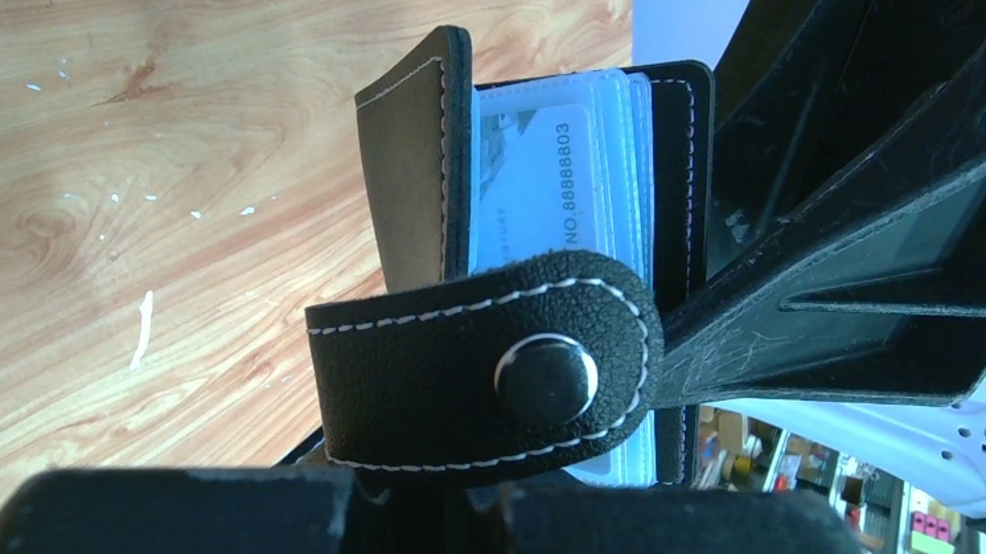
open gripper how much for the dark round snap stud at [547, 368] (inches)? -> approximately 0.5 in
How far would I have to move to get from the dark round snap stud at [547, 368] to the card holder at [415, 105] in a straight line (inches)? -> approximately 2.4 in
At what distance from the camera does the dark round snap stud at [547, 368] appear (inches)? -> approximately 2.8 in
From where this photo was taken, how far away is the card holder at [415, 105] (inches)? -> approximately 4.2 in
